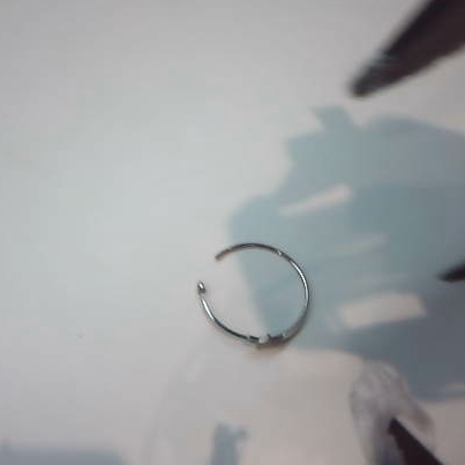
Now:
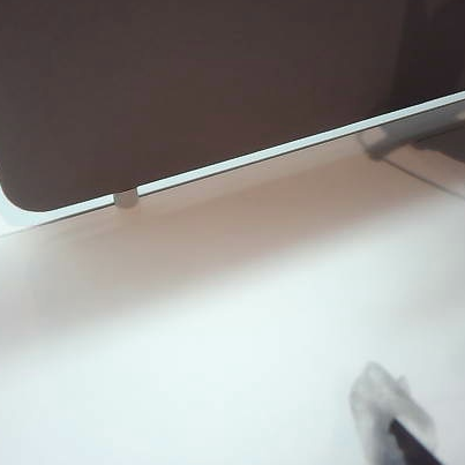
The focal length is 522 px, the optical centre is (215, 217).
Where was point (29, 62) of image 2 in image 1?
out of view
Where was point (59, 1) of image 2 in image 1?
out of view
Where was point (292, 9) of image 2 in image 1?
out of view
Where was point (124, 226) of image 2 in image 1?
out of view
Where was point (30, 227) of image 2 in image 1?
out of view
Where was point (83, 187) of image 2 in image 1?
out of view
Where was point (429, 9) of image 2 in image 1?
out of view
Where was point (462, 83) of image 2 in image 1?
out of view
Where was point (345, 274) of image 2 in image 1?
out of view
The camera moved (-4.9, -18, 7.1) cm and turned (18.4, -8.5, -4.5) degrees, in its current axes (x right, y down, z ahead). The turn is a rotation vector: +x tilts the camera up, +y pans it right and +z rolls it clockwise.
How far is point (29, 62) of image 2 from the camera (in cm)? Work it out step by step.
Same point in image 1: out of view, so can't triangulate
Depth: about 36.9 cm
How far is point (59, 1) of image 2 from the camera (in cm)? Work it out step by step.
Same point in image 1: out of view, so can't triangulate
Depth: about 35.2 cm
